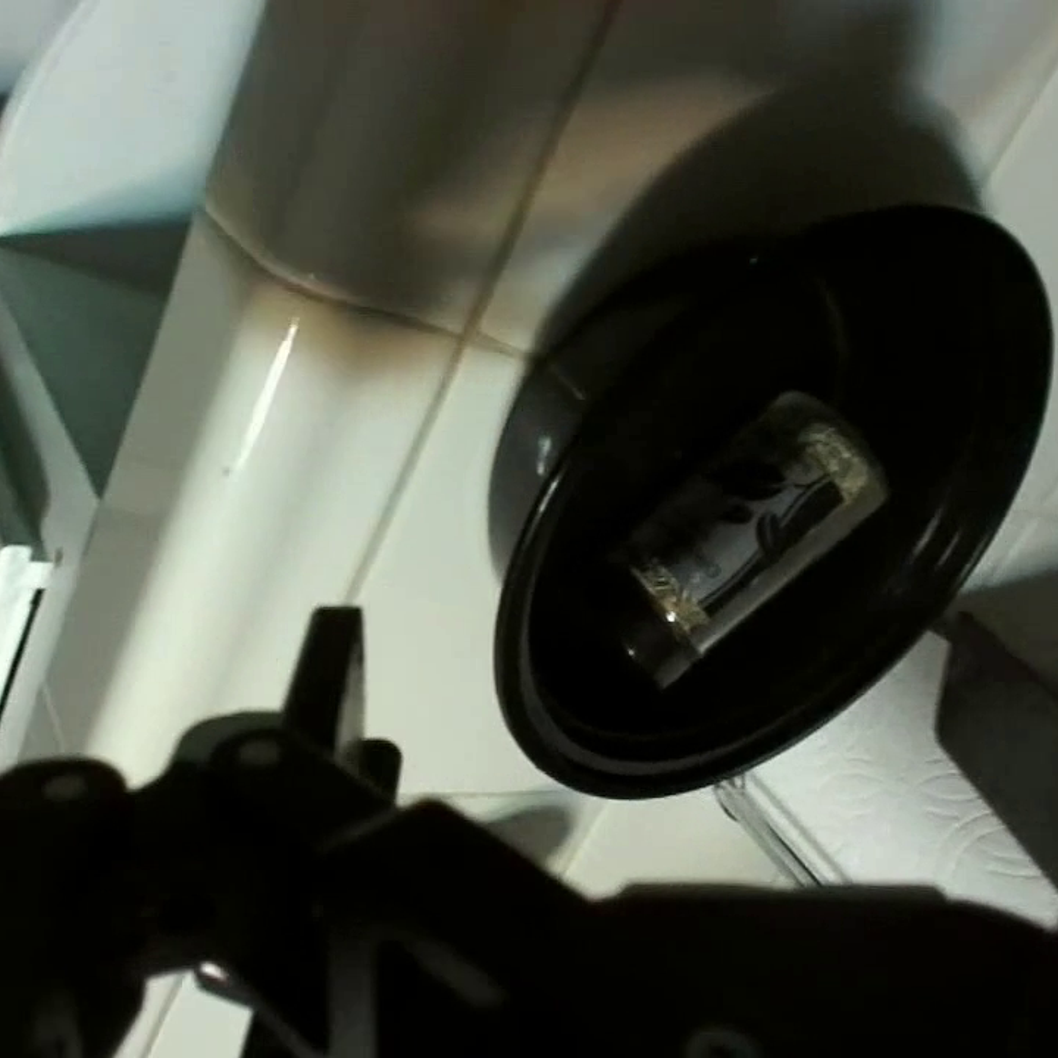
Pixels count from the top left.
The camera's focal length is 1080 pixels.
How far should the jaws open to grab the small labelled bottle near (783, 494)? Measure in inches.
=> 1.6 inches.
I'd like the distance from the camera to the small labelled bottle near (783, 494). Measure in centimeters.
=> 31.2 centimeters.
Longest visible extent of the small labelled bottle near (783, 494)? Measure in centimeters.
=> 8.9 centimeters.
